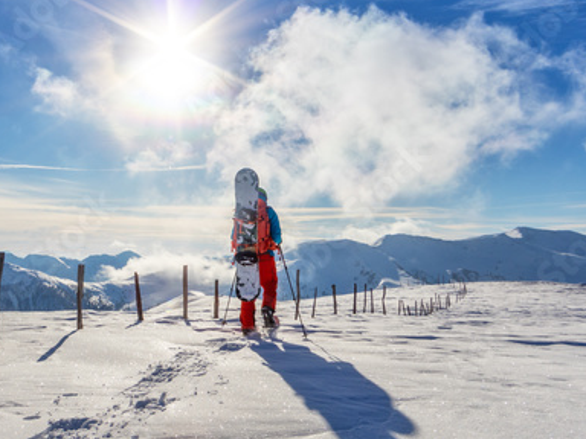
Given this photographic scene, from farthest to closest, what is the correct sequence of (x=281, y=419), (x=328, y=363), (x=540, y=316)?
(x=540, y=316) → (x=328, y=363) → (x=281, y=419)

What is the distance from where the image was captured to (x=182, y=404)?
5.72m

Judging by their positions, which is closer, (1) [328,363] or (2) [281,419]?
(2) [281,419]

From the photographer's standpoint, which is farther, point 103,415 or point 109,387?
point 109,387

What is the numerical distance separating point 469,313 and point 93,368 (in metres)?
20.9

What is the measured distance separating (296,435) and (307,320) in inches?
599

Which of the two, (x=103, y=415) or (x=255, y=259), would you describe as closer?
(x=103, y=415)

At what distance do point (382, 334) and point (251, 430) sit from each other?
10.1 meters

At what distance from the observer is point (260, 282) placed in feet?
44.3

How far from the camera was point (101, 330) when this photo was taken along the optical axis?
13397 millimetres

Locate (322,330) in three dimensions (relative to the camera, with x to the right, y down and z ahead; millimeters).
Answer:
(499, 3075, 15667)

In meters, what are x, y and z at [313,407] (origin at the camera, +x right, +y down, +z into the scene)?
(0.09, 1.93, 5.80)

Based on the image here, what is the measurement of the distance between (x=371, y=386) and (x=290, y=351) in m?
3.26

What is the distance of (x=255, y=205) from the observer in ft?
42.4

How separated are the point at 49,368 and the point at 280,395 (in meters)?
4.56

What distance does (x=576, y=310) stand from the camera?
2917 centimetres

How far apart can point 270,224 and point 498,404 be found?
25.6ft

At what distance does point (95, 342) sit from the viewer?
1073 centimetres

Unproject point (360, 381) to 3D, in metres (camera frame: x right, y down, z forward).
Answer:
(0.70, 2.08, 7.40)

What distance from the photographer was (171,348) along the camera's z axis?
34.1 feet

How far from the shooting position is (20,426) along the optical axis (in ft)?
17.8

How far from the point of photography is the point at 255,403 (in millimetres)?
5832

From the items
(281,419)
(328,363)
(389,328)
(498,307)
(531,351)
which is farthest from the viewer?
(498,307)
